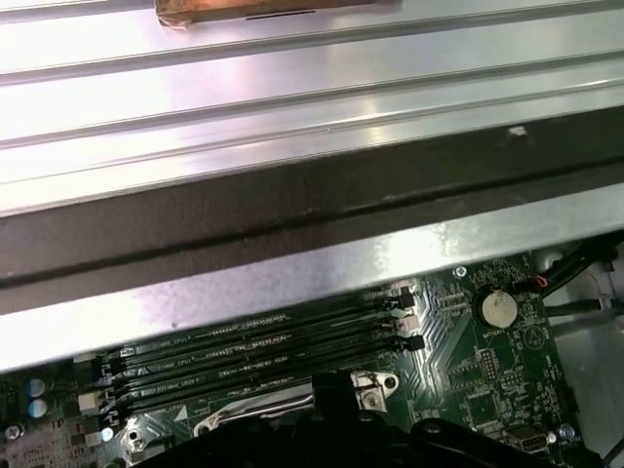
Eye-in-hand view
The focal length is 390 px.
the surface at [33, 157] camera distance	8.4in
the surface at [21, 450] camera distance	6.9in
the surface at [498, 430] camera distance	7.8in
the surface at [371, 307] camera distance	7.8in
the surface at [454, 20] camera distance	10.0in
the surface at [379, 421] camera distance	4.2in
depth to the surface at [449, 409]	7.8in
